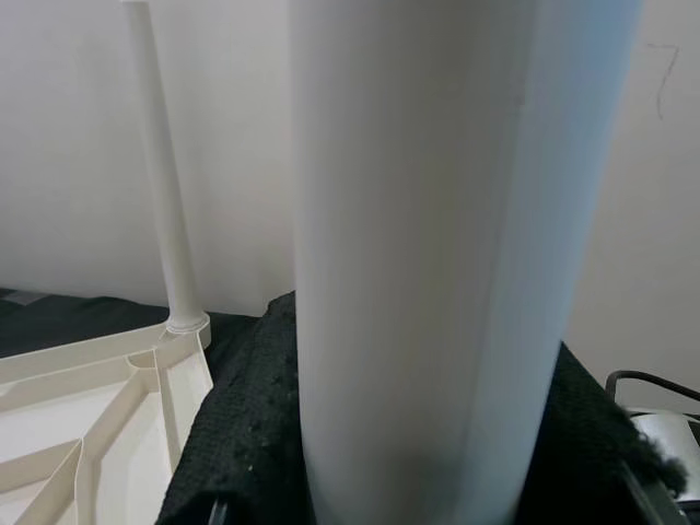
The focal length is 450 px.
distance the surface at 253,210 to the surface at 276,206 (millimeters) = 33
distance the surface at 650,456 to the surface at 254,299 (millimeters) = 633
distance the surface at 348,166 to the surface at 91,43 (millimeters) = 622
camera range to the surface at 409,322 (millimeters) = 61
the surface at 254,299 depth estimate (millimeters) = 664
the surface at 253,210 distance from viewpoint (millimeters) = 604
